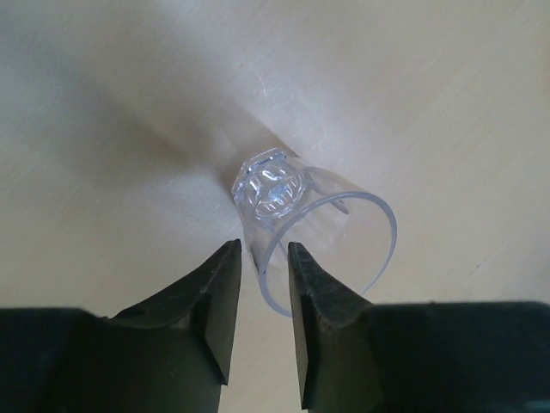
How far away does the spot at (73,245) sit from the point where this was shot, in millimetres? 167 millimetres
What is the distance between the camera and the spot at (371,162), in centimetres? 21.5 centimetres
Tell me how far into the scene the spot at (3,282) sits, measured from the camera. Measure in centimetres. 16.2 centimetres
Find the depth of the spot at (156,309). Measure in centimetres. 7.7 centimetres
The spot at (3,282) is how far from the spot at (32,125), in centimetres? 8.2 centimetres
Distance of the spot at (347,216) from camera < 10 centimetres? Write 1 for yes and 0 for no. 0
